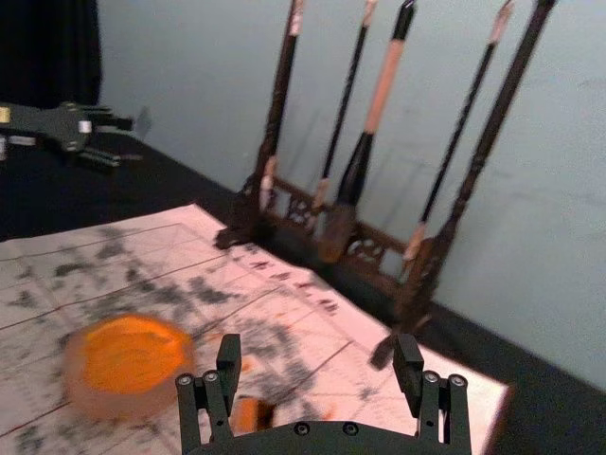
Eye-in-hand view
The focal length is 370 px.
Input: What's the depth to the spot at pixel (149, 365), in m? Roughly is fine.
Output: 0.28 m
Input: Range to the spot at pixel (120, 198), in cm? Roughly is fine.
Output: 56 cm
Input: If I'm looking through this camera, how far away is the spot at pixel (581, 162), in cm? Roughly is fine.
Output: 37 cm
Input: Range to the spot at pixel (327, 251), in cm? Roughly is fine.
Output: 40 cm
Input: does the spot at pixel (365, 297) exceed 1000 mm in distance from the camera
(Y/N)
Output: N
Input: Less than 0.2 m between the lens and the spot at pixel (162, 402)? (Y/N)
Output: N
